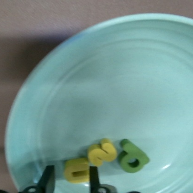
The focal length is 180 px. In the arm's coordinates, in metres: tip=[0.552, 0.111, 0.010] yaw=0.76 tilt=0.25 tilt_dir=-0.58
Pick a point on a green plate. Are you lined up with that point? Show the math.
Green plate: at (157, 69)
Going straight down, the gripper lands at: (72, 175)
Error right in the picture ≈ 0.071 m
Error up in the picture ≈ 0.094 m
Picture right, in the arm's axes = (cos(yaw), sin(yaw)) = (cos(0.76), sin(0.76)) = (0.725, 0.689)
Picture up, in the arm's axes = (-sin(yaw), cos(yaw)) = (-0.689, 0.725)
Move = error right * picture right + error up * picture up = 0.071 * (0.725, 0.689) + 0.094 * (-0.689, 0.725) = (-0.013, 0.117) m
Goal = tip + move = (0.552, 0.111) + (-0.013, 0.117) = (0.539, 0.228) m
Distance to move = sqrt((-0.013)^2 + 0.117^2) = 0.118 m
Lined up (within 0.02 m)? 0.118 >= 0.02, so no
